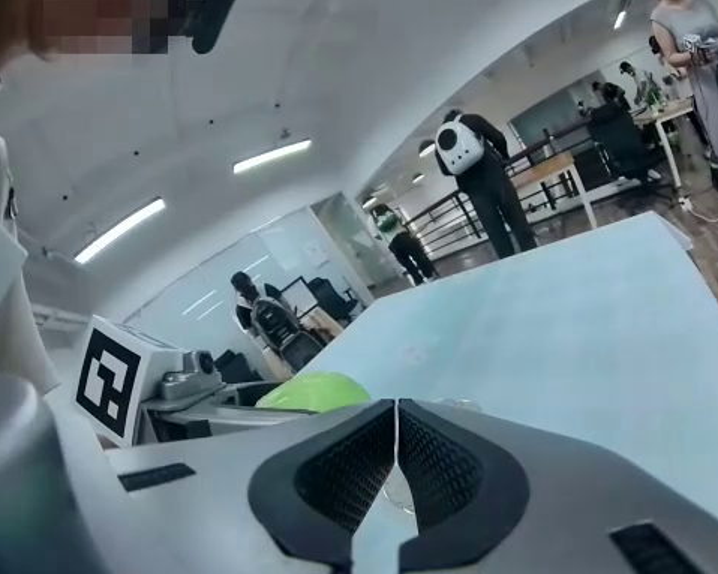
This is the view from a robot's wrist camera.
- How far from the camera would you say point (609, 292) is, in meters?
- 0.22 meters.
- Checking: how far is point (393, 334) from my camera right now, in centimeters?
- 67 centimeters.
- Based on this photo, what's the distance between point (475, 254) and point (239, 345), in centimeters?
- 359 centimeters.
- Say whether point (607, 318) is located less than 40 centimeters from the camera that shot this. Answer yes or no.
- Yes.
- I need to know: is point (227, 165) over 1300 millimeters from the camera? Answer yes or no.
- Yes.
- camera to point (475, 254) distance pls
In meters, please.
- 2.85 meters.
